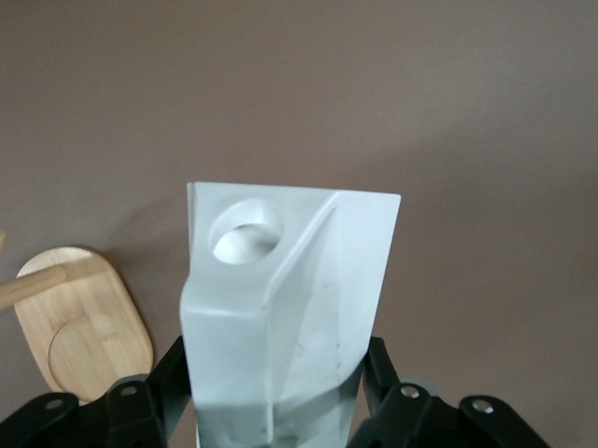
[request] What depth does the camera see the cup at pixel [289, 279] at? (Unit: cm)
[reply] roughly 10.3 cm
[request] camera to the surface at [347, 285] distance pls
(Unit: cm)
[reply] roughly 12.9 cm
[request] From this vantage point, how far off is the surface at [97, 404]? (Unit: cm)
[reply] roughly 10.8 cm
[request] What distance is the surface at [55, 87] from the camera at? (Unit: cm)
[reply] roughly 43.4 cm
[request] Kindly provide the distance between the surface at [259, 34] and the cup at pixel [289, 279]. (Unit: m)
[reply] roughly 0.435 m
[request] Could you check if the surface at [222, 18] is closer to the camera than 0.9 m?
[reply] yes
